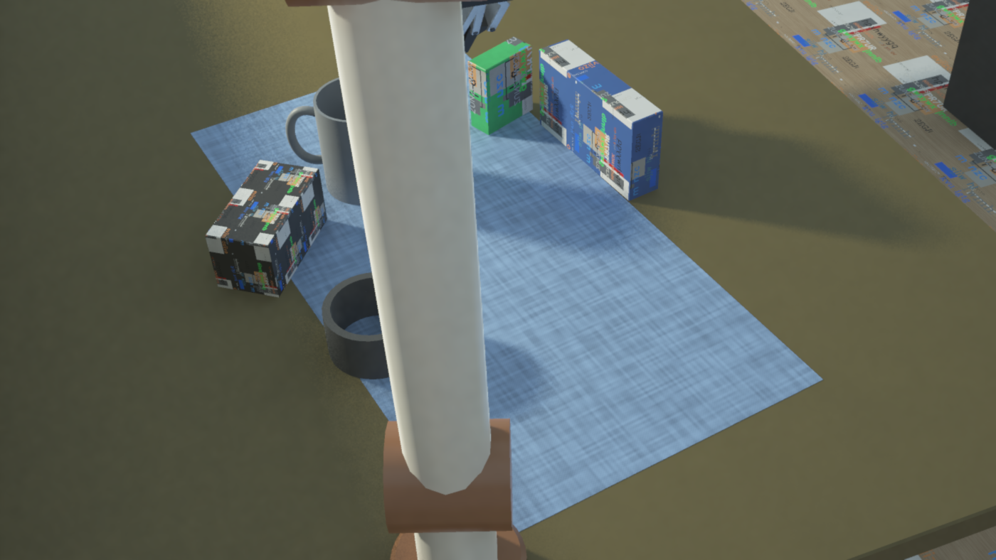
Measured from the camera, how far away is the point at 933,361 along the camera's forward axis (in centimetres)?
107.2

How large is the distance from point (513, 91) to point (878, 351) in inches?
19.72

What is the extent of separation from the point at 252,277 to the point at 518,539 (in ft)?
1.334

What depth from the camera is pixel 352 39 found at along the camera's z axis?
52.6cm

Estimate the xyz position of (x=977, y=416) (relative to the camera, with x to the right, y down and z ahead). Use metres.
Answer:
(0.407, 0.116, 1.023)

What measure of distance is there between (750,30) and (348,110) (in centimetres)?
103.6

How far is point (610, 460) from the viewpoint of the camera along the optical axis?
1.000m

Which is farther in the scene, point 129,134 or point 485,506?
point 129,134

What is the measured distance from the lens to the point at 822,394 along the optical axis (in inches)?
41.23

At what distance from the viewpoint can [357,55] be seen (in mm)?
531

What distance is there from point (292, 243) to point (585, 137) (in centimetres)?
33.6

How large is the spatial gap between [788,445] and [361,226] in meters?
0.489

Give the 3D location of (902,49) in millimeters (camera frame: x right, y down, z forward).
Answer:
(939, -536, 2801)

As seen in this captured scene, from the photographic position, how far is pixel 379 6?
0.506 metres

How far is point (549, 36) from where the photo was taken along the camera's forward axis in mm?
1511

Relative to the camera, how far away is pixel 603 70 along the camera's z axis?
1.266 metres

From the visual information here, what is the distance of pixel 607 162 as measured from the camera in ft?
4.149

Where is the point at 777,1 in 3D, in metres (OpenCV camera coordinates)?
(0.691, -0.689, 2.985)

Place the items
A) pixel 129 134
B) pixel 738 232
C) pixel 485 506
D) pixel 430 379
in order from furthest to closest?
pixel 129 134 > pixel 738 232 > pixel 485 506 > pixel 430 379

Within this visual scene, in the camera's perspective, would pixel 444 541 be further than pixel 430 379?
Yes

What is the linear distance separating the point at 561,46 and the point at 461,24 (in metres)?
0.774

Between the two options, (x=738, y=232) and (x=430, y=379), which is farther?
(x=738, y=232)

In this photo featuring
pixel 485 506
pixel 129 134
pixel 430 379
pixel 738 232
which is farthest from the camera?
pixel 129 134
